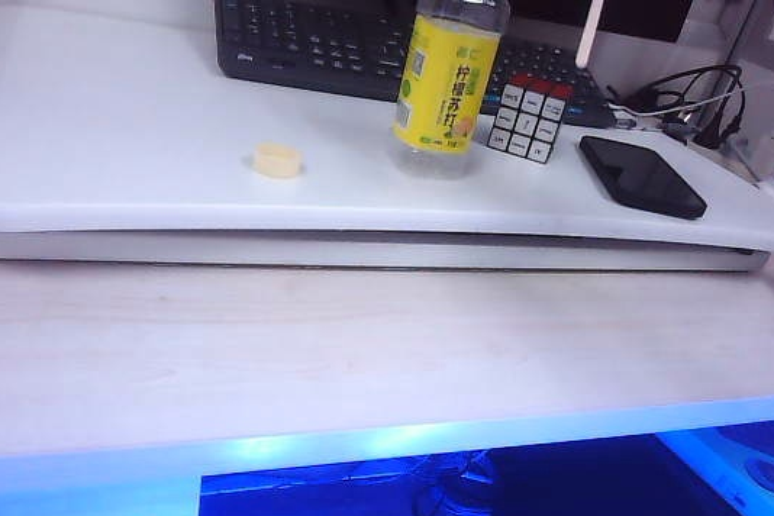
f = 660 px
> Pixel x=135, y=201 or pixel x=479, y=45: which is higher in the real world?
pixel x=479, y=45
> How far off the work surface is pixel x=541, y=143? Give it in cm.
1.8
